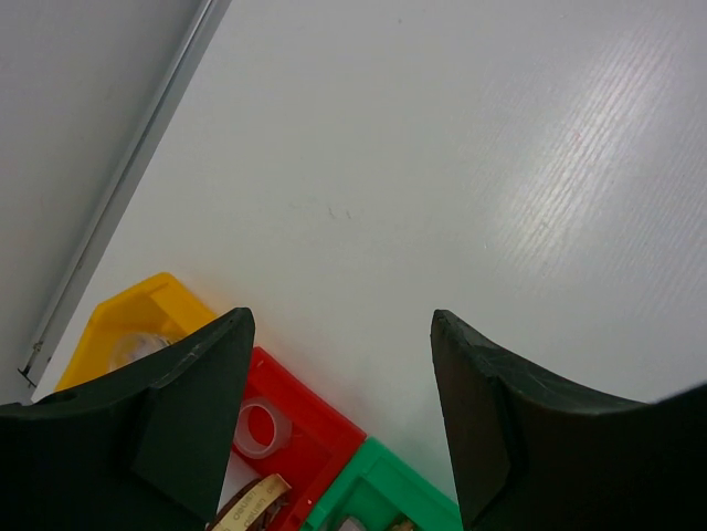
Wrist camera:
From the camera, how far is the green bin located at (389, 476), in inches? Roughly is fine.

12 inches

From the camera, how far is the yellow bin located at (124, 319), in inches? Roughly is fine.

15 inches

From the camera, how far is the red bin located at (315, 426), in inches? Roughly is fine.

13 inches

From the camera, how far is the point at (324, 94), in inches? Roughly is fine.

15 inches

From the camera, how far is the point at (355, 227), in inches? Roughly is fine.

15 inches

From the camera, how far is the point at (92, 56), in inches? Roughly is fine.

16 inches

